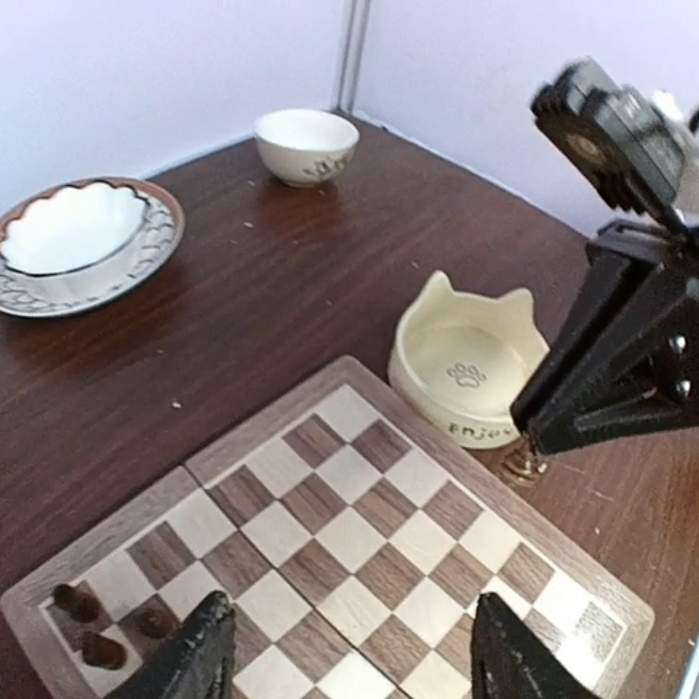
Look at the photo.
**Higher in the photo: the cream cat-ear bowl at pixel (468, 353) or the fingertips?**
the cream cat-ear bowl at pixel (468, 353)

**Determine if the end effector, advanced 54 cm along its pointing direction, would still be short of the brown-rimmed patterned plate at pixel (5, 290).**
no

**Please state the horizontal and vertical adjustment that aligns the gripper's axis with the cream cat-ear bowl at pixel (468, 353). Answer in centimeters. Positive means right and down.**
9.3, 6.8

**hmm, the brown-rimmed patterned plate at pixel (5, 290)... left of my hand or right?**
left

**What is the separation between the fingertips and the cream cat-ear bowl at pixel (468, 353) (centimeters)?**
32.3

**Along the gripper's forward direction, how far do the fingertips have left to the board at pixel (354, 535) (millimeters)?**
142

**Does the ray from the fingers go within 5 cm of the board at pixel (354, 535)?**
no

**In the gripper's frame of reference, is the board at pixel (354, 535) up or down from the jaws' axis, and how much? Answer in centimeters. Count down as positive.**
11.3

